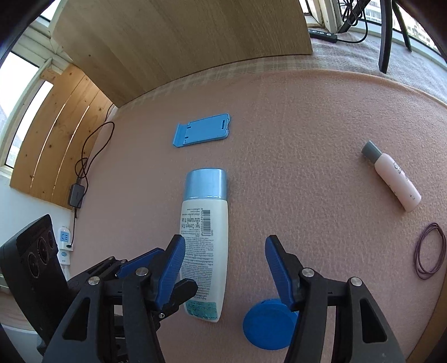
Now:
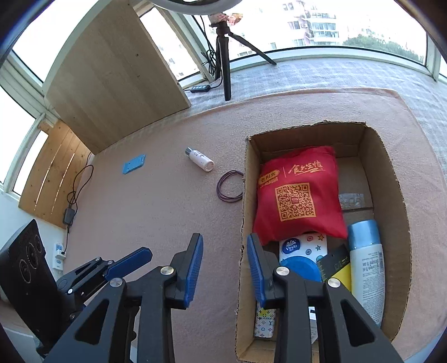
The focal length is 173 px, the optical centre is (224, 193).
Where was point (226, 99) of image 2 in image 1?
[382, 70]
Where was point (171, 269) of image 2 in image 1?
on the gripper
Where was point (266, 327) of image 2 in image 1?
out of view
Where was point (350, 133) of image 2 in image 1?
out of view
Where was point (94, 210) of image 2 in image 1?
[113, 203]
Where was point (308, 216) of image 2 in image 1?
out of view
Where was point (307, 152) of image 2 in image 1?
out of view
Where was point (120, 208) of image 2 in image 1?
[169, 225]
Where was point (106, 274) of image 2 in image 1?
moved
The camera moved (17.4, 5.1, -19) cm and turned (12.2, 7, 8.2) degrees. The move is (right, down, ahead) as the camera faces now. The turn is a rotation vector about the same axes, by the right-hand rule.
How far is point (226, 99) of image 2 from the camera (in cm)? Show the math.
Match in image 1: (382, 70)
Lens distortion: too large to triangulate
Depth ≈ 36.0 cm
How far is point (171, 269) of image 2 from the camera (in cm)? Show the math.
Match in image 1: it moves with the camera, so can't triangulate
Depth ≈ 7.6 cm
